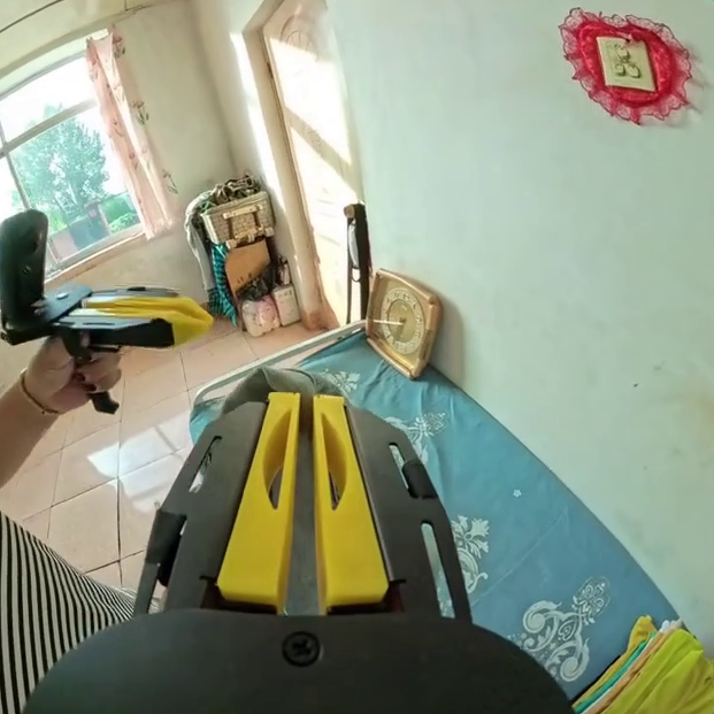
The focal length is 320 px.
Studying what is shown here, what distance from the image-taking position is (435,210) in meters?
1.163

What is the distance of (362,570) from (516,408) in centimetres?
127.6

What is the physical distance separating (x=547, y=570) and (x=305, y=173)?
2517 millimetres

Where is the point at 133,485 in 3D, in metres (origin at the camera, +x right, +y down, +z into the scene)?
(-1.573, 0.886, 1.810)

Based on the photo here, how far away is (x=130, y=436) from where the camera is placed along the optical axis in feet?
7.205

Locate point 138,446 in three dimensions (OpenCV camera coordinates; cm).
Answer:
(-172.0, 67.5, 210.5)

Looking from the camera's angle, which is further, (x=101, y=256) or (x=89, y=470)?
(x=101, y=256)

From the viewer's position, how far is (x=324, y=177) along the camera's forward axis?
188.7 centimetres

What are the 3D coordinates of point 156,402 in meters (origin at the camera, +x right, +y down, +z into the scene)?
(-1.772, 0.372, 2.496)

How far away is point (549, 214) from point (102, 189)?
12.452ft

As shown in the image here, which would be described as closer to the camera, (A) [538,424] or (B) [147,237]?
(A) [538,424]

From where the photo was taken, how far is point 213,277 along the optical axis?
288.4cm

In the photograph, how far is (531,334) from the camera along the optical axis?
99.9 centimetres

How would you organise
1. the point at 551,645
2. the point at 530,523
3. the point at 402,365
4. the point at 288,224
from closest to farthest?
the point at 551,645, the point at 530,523, the point at 402,365, the point at 288,224

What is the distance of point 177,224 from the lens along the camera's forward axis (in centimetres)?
293.7

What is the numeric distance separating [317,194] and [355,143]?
75.9cm

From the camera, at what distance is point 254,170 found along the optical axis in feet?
8.502

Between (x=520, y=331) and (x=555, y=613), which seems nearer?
(x=555, y=613)

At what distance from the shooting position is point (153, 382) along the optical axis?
9.047 feet

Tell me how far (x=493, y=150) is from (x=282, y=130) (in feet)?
6.115

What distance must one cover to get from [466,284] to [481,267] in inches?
4.27

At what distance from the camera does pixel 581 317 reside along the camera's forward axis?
812 mm

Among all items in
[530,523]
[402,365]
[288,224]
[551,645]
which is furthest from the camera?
[288,224]
